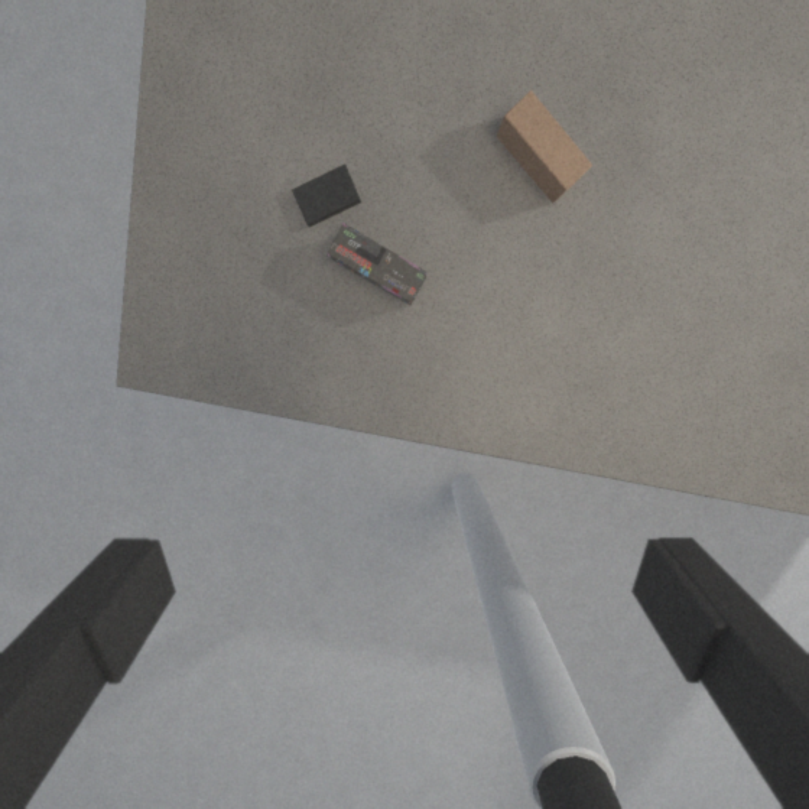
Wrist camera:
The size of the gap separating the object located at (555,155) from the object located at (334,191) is 0.13 metres.
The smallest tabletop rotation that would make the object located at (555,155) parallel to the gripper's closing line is 47°.
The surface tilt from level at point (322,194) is 0°.
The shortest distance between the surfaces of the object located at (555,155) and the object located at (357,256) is 0.12 metres.
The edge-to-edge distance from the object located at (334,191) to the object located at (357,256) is 0.02 metres.
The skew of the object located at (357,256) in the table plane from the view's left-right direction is 30°.
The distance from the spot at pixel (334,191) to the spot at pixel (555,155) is 0.18 metres.
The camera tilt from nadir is 9°.
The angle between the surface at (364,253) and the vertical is 90°.
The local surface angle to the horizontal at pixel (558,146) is 0°.
